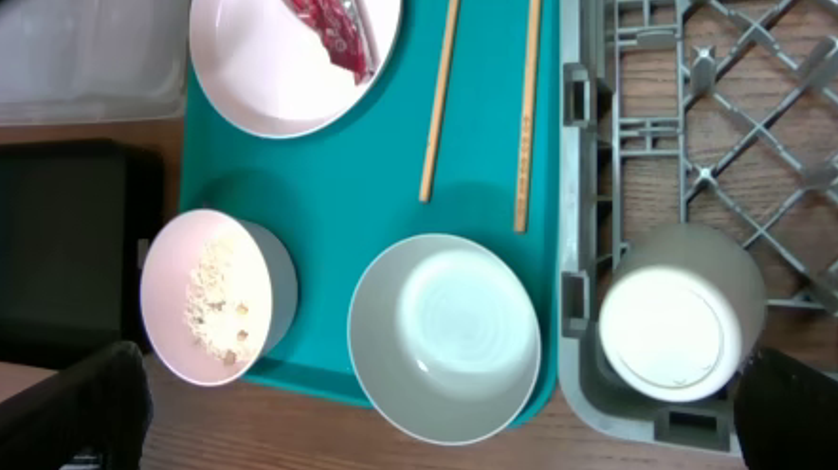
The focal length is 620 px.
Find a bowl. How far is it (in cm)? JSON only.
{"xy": [442, 323], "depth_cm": 39.5}
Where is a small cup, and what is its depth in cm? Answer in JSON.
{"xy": [683, 306], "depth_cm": 24.1}
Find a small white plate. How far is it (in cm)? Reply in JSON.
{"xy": [275, 88], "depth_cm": 46.3}
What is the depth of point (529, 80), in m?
0.39
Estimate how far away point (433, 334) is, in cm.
39.8
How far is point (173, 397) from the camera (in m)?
0.49
